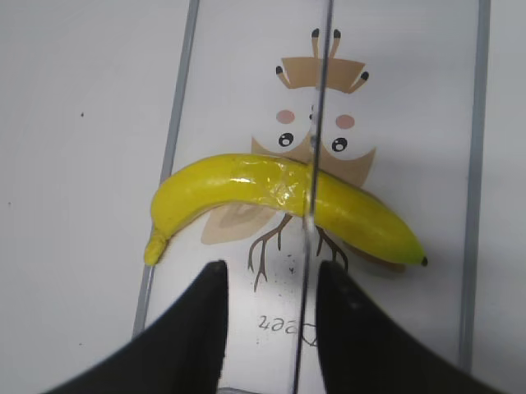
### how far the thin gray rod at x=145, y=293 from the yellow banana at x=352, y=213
16.2 centimetres.

